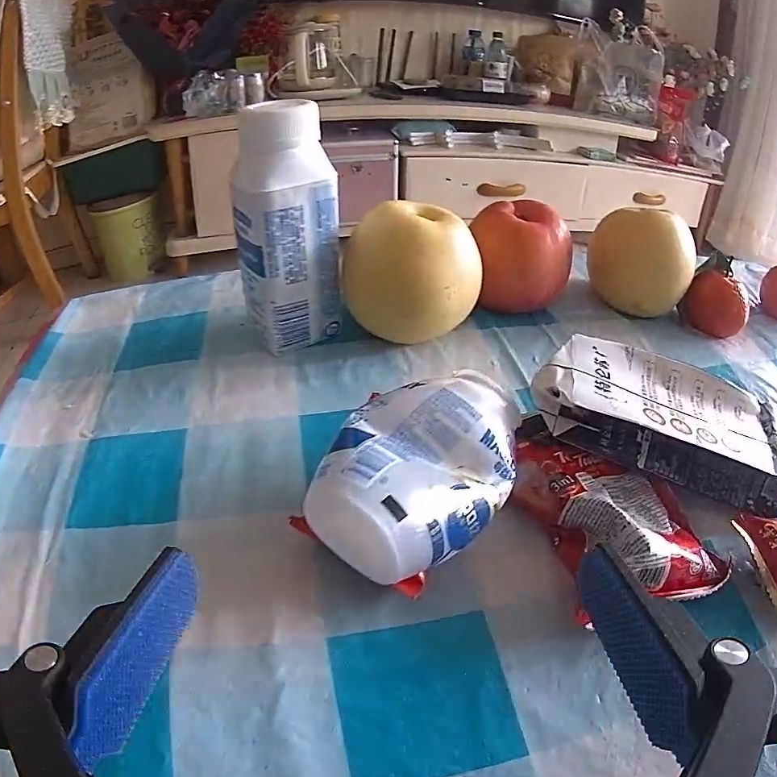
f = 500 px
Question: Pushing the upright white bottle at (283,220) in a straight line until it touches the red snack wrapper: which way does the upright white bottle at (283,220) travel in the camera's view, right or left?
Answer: Right.

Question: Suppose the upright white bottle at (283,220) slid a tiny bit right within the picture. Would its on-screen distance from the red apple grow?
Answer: No.

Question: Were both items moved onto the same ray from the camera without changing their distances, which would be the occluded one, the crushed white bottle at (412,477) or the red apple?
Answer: The red apple.

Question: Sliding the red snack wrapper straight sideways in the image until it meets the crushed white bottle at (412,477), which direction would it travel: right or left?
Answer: Left.

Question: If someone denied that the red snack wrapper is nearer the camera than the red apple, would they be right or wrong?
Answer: Wrong.

